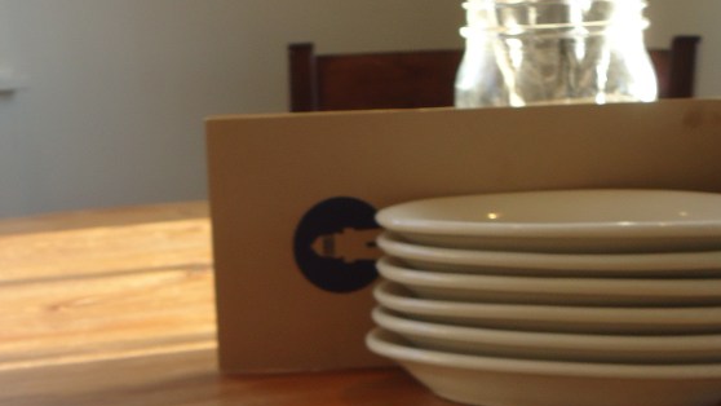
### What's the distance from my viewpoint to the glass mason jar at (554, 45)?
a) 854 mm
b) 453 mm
a)

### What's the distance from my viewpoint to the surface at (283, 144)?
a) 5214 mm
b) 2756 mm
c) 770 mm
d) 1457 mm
c)

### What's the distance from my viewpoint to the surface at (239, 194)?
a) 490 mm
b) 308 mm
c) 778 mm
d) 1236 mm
c)

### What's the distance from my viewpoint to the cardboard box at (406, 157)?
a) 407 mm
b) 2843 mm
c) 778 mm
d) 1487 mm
c)

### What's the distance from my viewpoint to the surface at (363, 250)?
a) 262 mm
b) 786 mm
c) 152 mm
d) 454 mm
b)

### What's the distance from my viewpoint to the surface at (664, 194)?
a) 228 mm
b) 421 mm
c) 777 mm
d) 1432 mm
c)

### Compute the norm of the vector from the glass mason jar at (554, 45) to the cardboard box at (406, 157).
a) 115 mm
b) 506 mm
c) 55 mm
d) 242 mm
a)

